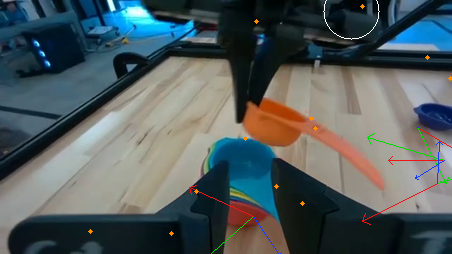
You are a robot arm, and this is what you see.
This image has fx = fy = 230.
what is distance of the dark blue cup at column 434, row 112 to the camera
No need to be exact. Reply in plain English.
I'd say 364 mm.

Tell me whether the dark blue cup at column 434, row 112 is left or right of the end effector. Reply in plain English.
It's right for the dark blue cup at column 434, row 112.

